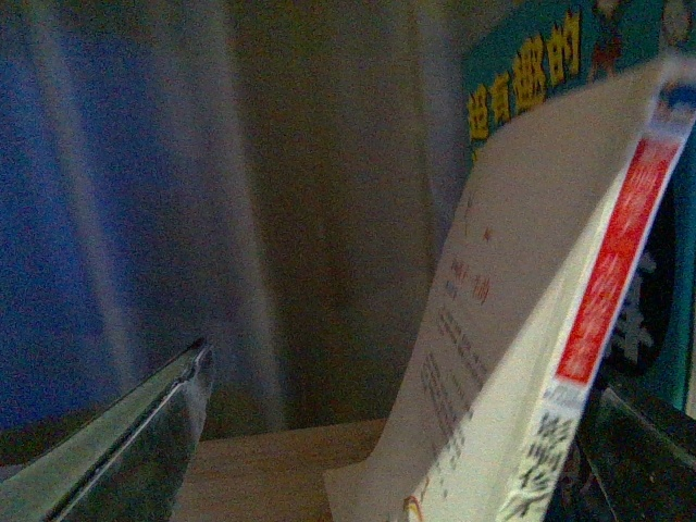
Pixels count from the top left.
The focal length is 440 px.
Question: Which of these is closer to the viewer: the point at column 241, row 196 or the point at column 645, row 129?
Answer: point at column 645, row 129

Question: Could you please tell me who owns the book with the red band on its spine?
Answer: I'm sorry, but I can't tell who owns it from the photo.

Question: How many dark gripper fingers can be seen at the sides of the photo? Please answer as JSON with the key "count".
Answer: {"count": 2}

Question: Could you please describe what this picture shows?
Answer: In a dim scene, a pale book with a red band on its spine leans in front of a teal book with yellow Chinese characters, on a wooden surface with a curtain-like backdrop and dark gripper fingers at the edges.

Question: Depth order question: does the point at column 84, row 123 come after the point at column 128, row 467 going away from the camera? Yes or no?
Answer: Yes

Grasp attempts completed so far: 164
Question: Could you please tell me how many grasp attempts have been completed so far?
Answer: So far, 164 grasp attempts have been completed.

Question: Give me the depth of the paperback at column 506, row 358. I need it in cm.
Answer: 10.5

